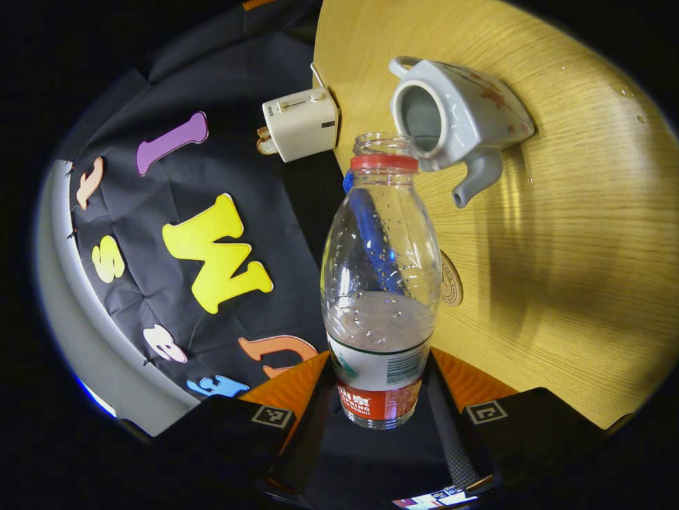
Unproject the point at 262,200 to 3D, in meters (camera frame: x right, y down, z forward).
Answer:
(-0.232, -0.179, 0.627)

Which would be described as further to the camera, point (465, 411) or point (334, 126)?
point (334, 126)

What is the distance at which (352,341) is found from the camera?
9.4cm

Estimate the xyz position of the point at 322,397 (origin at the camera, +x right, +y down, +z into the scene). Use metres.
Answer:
(-0.012, 0.079, 0.091)

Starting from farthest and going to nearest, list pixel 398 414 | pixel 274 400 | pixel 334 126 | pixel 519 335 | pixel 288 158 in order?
1. pixel 288 158
2. pixel 334 126
3. pixel 519 335
4. pixel 398 414
5. pixel 274 400

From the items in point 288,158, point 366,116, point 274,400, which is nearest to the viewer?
point 274,400

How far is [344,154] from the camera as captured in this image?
0.502 m

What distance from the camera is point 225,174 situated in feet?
1.988

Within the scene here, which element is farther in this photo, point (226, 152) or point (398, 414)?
point (226, 152)

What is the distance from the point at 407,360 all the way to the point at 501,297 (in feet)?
0.431

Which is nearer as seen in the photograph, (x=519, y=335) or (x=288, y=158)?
(x=519, y=335)

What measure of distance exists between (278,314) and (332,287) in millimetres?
640

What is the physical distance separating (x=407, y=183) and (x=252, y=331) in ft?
2.462

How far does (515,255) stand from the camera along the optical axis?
0.129 m

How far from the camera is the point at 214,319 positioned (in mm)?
672

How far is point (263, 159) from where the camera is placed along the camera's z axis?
0.612 metres

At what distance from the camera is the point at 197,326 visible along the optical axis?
67.3cm

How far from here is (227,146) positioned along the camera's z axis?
592mm

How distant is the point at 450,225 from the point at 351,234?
0.538ft

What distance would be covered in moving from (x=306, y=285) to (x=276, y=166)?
416 mm

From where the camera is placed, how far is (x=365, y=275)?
88 mm

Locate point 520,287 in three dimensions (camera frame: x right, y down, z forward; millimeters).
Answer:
(138, 29, 132)

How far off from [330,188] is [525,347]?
24.74 inches
